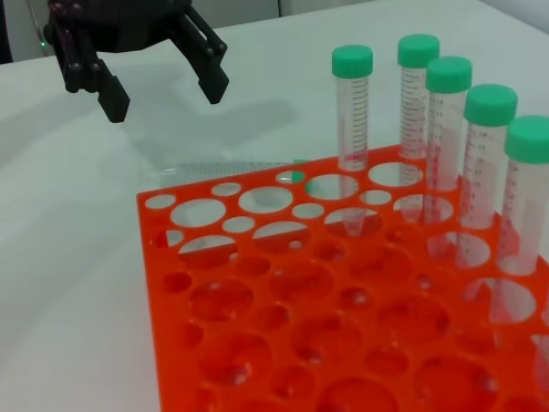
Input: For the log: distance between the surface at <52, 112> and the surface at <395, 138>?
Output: 310 millimeters
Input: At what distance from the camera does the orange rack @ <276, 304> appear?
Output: 288 millimeters
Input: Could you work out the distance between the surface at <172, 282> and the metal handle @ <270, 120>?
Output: This photo doesn't show any metal handle.
